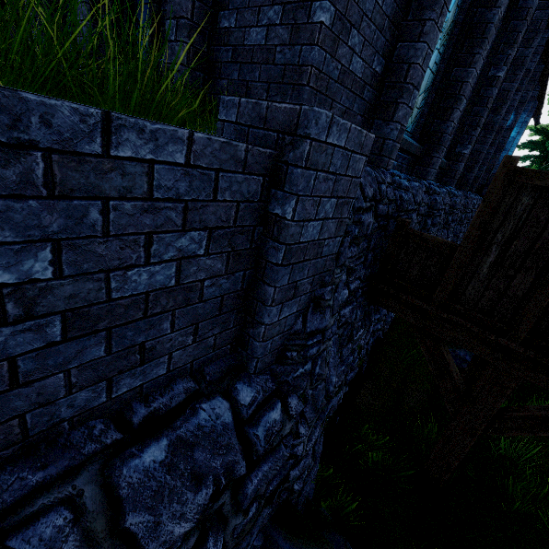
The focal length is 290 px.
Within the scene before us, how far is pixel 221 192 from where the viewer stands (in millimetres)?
1905

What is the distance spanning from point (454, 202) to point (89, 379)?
11.5 m

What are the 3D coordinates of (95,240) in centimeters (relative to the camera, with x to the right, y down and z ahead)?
(-88, -16, 143)

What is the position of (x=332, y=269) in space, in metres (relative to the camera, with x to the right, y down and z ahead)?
(0.62, -0.05, 3.14)

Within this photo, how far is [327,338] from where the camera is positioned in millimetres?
3328

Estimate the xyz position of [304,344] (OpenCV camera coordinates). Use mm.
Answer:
(311, 739, 3071)

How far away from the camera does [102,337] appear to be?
167cm

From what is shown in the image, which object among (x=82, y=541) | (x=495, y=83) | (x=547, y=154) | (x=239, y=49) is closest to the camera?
(x=82, y=541)

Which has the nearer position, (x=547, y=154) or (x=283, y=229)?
(x=283, y=229)

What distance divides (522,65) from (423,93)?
740cm

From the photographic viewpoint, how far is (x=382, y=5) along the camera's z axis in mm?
3745

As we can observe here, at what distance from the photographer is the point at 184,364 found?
233cm

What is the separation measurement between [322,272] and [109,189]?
207 centimetres

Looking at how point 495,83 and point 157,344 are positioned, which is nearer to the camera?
point 157,344

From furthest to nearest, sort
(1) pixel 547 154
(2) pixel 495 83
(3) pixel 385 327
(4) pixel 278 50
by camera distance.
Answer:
1. (1) pixel 547 154
2. (2) pixel 495 83
3. (3) pixel 385 327
4. (4) pixel 278 50

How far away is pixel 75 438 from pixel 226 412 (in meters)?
1.03

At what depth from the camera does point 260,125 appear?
7.27 ft

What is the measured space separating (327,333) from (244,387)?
1150mm

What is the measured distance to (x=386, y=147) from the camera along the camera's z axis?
4.59m

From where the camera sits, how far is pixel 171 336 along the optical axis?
2092 mm

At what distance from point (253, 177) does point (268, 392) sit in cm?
199

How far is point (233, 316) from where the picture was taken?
2565 mm

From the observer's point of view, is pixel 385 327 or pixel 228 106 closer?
pixel 228 106
